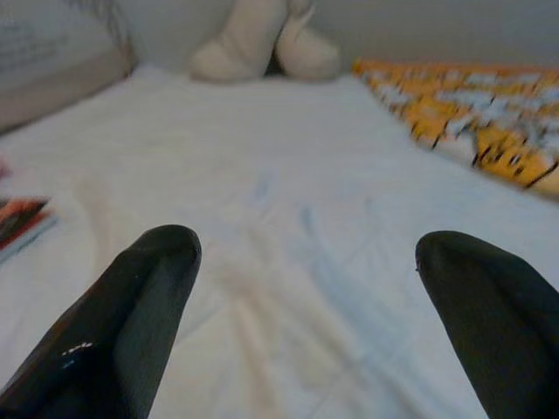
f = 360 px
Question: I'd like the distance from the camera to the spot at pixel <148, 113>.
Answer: approximately 83.6 cm

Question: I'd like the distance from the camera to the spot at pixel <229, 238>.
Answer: approximately 40.8 cm

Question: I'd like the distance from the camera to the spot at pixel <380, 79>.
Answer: approximately 109.3 cm

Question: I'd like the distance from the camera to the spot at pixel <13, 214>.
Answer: approximately 41.5 cm

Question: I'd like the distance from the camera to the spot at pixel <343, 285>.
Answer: approximately 34.7 cm

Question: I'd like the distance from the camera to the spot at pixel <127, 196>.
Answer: approximately 49.2 cm

